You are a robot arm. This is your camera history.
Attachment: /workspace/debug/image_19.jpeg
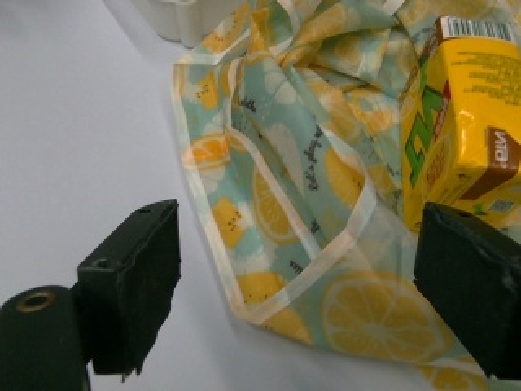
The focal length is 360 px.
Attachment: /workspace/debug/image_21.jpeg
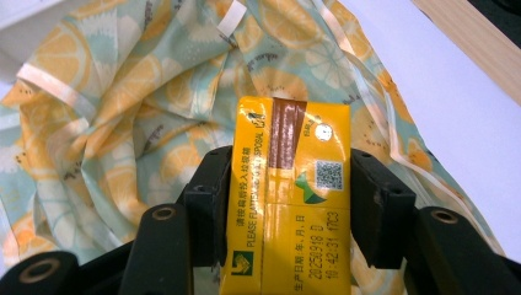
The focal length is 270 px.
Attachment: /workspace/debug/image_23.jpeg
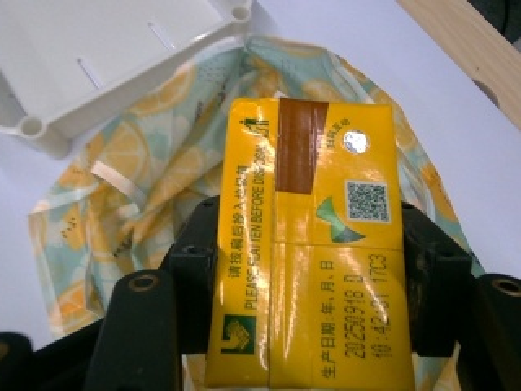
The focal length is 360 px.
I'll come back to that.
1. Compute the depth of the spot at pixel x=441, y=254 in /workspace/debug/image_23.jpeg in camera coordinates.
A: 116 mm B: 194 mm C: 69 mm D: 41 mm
C
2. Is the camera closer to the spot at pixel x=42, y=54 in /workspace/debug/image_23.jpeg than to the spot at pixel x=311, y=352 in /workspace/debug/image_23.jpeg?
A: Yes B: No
B
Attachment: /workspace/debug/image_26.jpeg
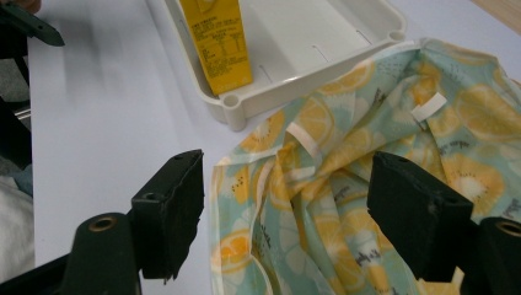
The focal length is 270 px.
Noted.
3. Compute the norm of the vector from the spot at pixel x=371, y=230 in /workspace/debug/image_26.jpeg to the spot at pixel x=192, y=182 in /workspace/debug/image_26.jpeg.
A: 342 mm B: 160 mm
B
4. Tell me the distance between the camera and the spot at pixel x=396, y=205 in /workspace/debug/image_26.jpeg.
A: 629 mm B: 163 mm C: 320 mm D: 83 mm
D
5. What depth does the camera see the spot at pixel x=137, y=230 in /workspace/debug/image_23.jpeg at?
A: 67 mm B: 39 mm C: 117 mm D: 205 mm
D
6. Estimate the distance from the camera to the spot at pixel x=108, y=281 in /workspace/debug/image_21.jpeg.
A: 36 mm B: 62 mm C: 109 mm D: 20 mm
B
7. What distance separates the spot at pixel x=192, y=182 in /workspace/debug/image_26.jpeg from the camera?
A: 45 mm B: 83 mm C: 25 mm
B
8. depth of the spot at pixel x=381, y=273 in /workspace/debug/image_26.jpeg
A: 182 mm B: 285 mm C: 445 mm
A
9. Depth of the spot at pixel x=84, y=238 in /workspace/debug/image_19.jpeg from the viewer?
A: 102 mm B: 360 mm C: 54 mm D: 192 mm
D
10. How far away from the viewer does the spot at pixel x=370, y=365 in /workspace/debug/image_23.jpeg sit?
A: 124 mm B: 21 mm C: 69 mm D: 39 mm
C
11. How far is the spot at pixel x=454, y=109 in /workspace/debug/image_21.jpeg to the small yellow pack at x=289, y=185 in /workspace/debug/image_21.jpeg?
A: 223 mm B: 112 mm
A
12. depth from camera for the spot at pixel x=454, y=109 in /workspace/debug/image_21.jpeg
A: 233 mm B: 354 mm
A
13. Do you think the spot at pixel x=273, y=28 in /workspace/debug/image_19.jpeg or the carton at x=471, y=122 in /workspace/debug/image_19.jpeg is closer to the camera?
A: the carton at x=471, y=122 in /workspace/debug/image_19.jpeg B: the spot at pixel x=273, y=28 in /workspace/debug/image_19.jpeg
A
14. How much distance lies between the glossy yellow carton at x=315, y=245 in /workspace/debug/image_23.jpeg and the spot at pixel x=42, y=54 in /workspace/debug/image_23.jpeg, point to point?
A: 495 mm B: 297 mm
B
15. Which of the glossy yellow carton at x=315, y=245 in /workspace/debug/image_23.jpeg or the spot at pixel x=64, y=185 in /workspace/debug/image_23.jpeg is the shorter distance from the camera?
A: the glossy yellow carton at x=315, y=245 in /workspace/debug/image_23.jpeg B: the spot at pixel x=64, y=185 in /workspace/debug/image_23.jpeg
A
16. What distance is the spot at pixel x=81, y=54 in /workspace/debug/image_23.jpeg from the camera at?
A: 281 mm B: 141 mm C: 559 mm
A
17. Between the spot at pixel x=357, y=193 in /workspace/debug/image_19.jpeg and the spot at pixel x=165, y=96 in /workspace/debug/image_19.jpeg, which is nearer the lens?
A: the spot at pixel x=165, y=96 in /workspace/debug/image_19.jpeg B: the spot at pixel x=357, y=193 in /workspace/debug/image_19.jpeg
B
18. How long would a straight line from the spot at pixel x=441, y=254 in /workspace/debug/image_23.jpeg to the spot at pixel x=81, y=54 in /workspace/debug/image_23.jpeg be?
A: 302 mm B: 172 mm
A
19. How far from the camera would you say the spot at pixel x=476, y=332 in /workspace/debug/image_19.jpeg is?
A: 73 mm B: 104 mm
A
